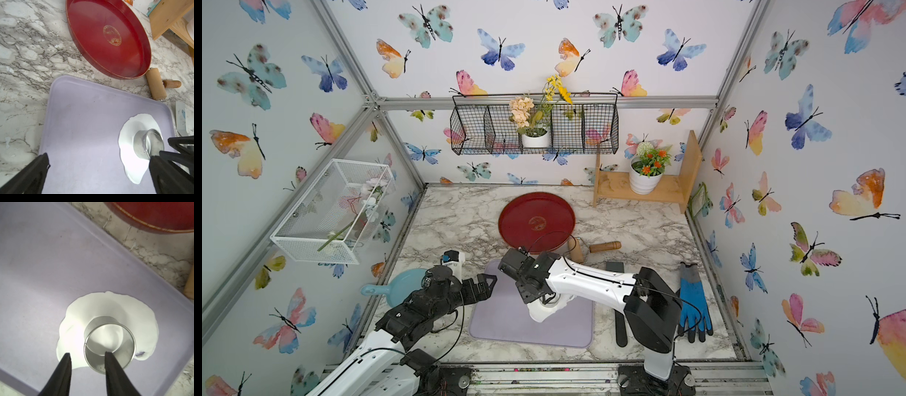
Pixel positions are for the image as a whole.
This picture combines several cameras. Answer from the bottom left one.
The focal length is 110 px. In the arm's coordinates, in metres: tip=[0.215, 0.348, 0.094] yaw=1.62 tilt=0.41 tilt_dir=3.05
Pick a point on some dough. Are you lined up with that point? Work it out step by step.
Dough: pixel (75, 319)
Spot straight below the gripper: (83, 327)
Error right in the picture ≈ -0.011 m
Error up in the picture ≈ 0.013 m
Picture right, in the arm's axes = (cos(yaw), sin(yaw)) = (cos(1.62), sin(1.62)) = (-0.049, 0.999)
Picture up, in the arm's axes = (-sin(yaw), cos(yaw)) = (-0.999, -0.049)
Move = error right * picture right + error up * picture up = -0.011 * (-0.049, 0.999) + 0.013 * (-0.999, -0.049) = (-0.012, -0.012) m
Goal = tip + move = (0.215, 0.348) + (-0.012, -0.012) = (0.203, 0.336) m
Length of the move = sqrt((-0.012)^2 + (-0.012)^2) = 0.017 m
Lined up (within 0.02 m)? 0.017 < 0.02, so yes
